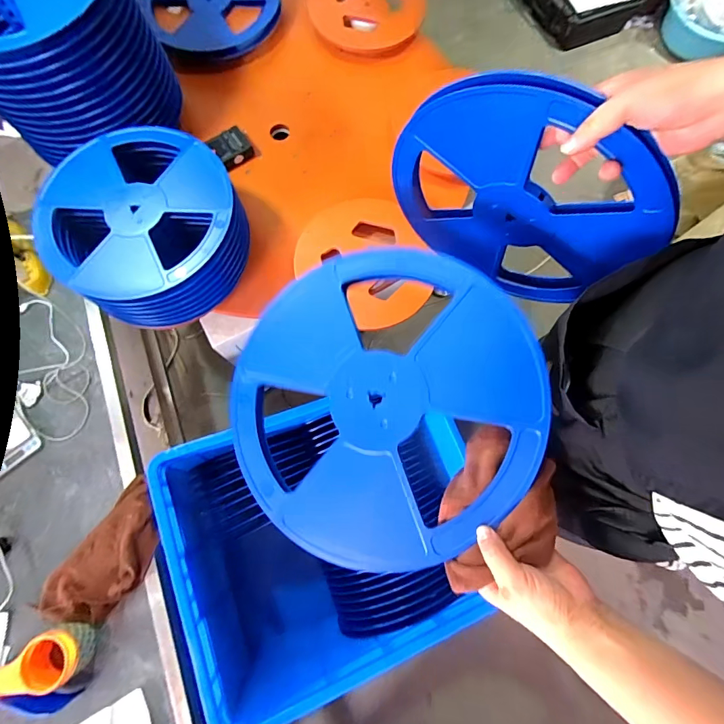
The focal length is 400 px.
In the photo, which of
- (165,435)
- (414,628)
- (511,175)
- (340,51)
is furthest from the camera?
(165,435)

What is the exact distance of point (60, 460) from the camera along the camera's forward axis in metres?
0.763

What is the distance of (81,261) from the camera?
66.3 cm

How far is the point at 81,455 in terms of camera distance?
76.8 centimetres

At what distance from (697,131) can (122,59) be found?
90.3 centimetres

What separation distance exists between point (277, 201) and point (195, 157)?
0.652 feet

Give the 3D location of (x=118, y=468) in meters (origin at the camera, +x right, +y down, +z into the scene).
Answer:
(-0.460, 0.201, 0.762)

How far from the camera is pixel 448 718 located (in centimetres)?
107.2

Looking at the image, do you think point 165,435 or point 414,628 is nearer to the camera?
point 414,628

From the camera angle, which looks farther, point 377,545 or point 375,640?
point 375,640

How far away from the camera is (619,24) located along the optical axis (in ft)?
5.236

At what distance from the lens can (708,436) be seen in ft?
0.637

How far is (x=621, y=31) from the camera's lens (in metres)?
1.614

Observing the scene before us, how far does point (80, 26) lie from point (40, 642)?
39.57 inches

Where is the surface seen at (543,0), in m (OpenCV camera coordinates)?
(0.713, -1.426, 1.592)

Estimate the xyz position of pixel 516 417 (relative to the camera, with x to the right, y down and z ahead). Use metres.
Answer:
(0.144, 0.052, 0.377)

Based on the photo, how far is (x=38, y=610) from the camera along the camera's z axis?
2.247 feet

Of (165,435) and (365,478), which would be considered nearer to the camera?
(365,478)

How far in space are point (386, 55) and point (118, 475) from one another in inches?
42.77

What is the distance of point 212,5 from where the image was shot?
962mm

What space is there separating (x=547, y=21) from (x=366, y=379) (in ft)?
6.449

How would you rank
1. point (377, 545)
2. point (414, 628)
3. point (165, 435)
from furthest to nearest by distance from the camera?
point (165, 435) > point (414, 628) > point (377, 545)

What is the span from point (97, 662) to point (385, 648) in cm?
48.9
